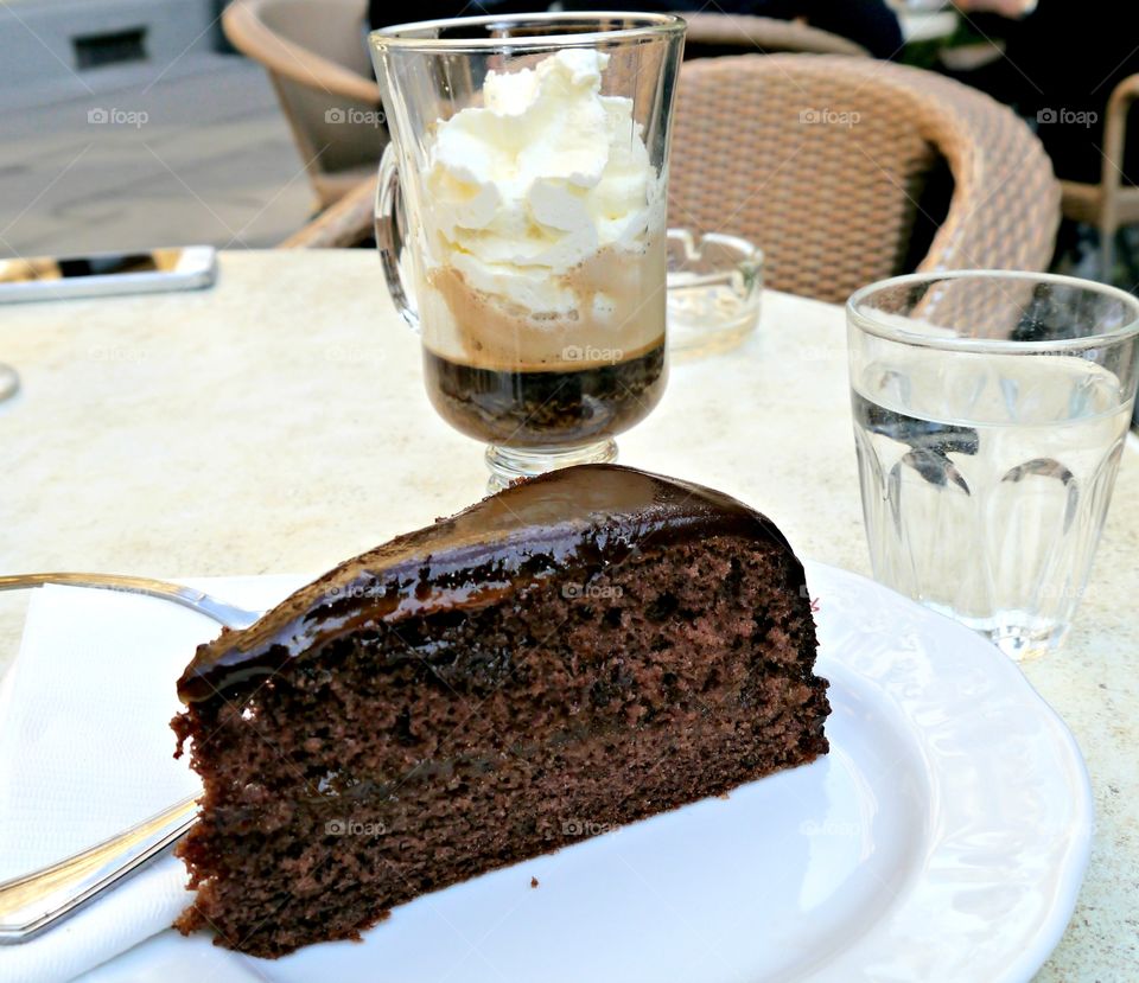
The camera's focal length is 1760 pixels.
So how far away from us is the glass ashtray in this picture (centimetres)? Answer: 72.0
